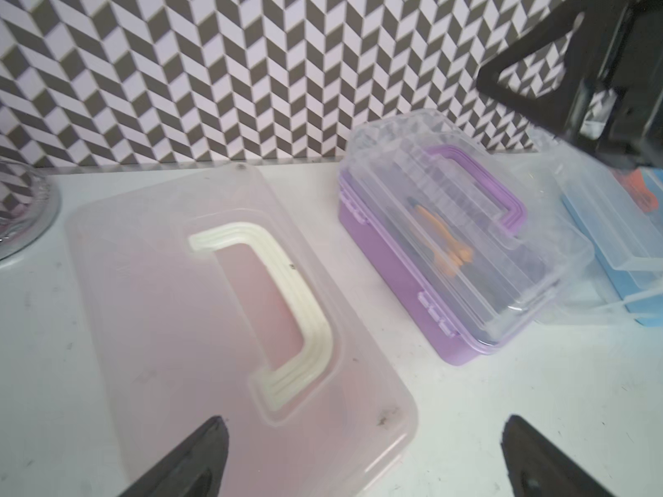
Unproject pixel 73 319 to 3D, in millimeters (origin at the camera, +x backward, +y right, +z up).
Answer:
(-294, -264, -69)

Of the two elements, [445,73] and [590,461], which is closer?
[590,461]

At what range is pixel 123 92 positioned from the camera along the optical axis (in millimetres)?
383

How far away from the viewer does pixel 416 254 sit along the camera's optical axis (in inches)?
11.13

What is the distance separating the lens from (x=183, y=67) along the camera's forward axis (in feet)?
1.235

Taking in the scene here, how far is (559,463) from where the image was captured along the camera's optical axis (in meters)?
0.061

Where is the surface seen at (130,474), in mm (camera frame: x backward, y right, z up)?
(-229, -165, -174)

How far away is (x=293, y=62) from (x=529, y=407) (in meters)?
0.500

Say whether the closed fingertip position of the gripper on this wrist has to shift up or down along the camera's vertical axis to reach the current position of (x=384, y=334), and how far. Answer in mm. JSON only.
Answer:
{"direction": "down", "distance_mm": 41}

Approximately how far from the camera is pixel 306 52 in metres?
0.392

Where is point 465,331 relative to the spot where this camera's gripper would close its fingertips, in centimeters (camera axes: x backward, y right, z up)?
(-15.7, 12.1, -1.9)

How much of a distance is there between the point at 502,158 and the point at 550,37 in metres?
0.481

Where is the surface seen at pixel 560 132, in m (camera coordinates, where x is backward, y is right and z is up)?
(-0.143, 0.121, 0.057)

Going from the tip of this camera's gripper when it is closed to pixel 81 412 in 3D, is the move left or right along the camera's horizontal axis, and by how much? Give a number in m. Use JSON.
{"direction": "left", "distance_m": 0.225}

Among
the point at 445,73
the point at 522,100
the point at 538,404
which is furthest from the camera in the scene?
the point at 445,73

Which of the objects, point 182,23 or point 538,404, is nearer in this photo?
point 538,404

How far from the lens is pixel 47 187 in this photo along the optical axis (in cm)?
37.5

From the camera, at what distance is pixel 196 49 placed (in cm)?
36.4

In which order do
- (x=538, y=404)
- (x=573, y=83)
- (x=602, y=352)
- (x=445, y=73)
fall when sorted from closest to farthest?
(x=573, y=83), (x=538, y=404), (x=602, y=352), (x=445, y=73)

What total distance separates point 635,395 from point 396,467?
31.1cm

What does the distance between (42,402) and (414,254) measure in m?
0.363

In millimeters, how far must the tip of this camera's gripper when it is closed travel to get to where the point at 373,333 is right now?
234

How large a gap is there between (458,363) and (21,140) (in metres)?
0.614

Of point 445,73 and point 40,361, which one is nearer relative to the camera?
point 40,361

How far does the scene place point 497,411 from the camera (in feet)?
0.938

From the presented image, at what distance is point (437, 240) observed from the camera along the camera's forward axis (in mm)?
280

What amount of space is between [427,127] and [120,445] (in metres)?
0.470
